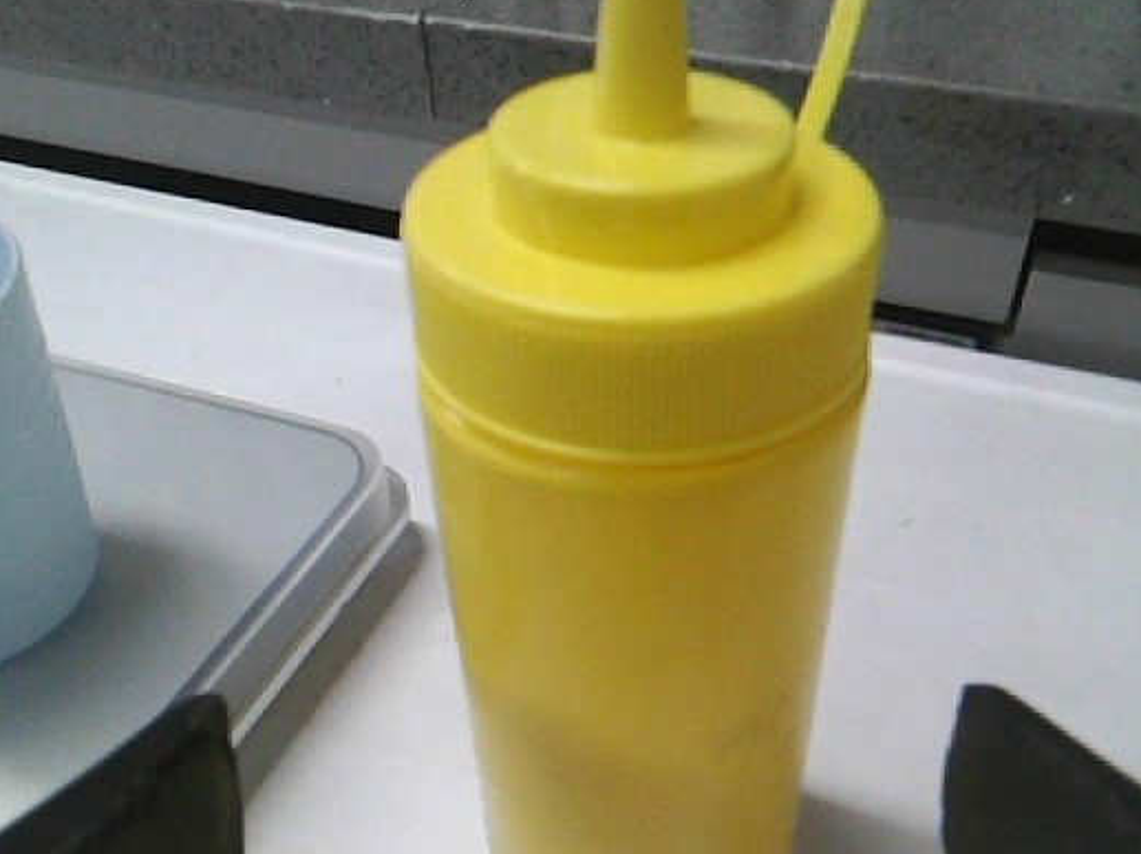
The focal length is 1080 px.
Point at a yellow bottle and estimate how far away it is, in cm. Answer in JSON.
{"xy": [645, 257], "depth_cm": 12.3}
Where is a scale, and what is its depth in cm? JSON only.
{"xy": [252, 524], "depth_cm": 27.6}
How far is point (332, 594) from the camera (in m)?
0.276
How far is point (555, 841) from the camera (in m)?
0.185
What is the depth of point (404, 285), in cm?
44.0
